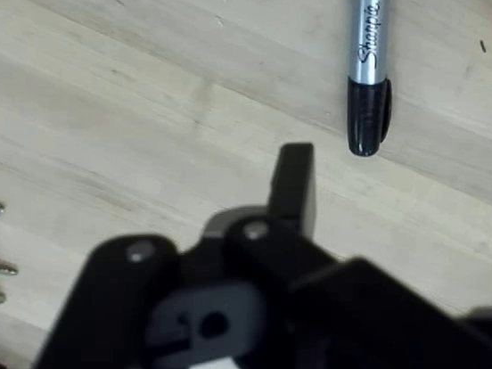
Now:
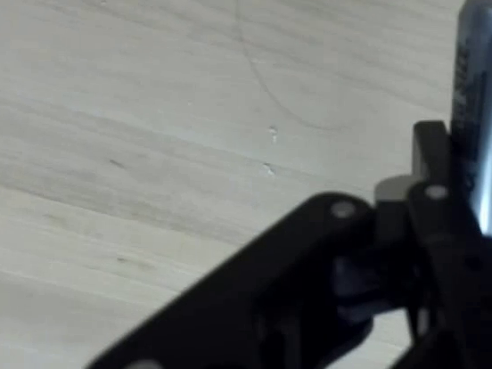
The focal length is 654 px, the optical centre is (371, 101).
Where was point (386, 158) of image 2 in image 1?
[297, 24]
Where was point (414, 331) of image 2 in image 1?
on the gripper
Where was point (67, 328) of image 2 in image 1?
[72, 116]
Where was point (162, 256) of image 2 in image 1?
[142, 72]
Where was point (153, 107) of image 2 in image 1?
out of view
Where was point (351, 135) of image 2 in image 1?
[275, 5]
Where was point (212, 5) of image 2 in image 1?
out of view
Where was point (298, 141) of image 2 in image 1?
[240, 3]
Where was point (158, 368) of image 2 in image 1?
on the gripper
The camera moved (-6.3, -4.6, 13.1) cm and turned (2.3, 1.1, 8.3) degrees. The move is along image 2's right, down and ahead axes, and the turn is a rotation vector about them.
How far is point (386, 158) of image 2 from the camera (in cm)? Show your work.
Match in image 1: (297, 24)
Lens distortion: small
With the camera's turn undone = (297, 24) rotated by (-2.3, -1.1, -8.3) degrees = (276, 63)
Disparity in x = 276 - 386 = -110 px
Pixels from centre = 276 - 371 = -95 px
Depth = (focal length × move right - pixels from centre × move ahead) / disparity = (654 × (-6.3) - (-95) × 13.1) / (-110) = (-4120.2 - (-1244.5)) / (-110) = -2875.7 / (-110) = 26.1 cm
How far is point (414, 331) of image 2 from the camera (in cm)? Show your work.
Match in image 1: it moves with the camera, so can't triangulate
Estimated depth ≈ 11.6 cm
